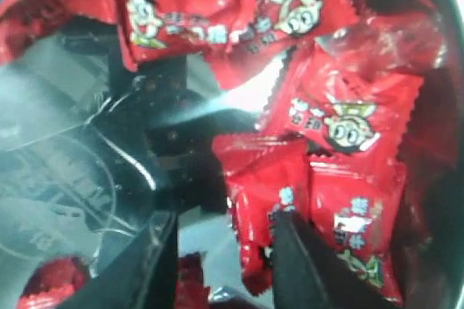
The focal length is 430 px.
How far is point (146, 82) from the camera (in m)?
0.119
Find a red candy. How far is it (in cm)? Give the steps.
Location: (265, 169)
Edge pixels: (259, 136), (266, 288)
Span in the image = √((266 − 259)² + (288 − 136)²) = 152 px
Actual span ≈ 4.1 cm
Distance = focal length × actual span / span in the image = 430 × 4.1 / 152 = 11.6 cm
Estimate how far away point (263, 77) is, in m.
0.123
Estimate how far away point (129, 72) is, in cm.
11.9
